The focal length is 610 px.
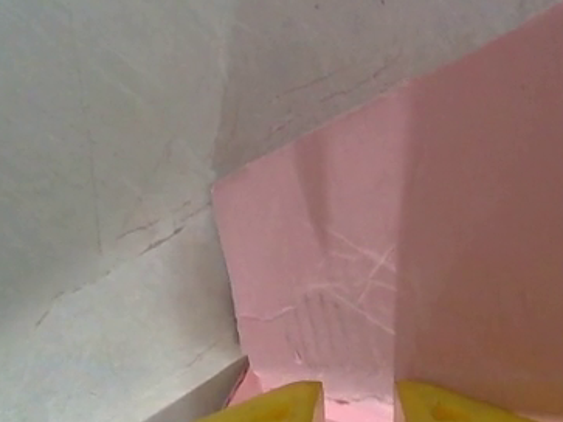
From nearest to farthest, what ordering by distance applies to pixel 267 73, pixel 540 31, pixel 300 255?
pixel 540 31 → pixel 300 255 → pixel 267 73

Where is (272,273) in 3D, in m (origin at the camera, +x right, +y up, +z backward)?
(-0.002, -0.012, -0.120)

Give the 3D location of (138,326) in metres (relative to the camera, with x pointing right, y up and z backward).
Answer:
(-0.028, -0.023, -0.128)

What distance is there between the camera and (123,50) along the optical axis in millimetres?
119

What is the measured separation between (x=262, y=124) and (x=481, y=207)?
0.230 feet

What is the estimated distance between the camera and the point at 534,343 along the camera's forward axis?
7.4 centimetres

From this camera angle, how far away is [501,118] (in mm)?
74

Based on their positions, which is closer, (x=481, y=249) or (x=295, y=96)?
(x=481, y=249)

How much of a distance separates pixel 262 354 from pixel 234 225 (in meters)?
0.027

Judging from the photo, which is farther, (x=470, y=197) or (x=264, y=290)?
(x=264, y=290)

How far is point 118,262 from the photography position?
4.88 inches

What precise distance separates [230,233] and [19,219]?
1.55 inches

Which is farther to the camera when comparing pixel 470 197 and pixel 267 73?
pixel 267 73

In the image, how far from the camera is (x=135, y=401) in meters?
0.129

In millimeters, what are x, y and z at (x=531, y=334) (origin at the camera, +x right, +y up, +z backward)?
(31, -16, -74)

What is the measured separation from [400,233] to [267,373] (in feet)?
0.177

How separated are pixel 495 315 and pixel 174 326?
0.074 metres

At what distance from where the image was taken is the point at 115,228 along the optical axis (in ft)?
0.402

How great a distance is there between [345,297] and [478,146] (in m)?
0.038

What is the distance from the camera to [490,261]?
3.05 inches

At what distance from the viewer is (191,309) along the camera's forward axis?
13.4 cm

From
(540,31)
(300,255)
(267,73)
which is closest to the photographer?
(540,31)

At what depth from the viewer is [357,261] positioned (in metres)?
0.099
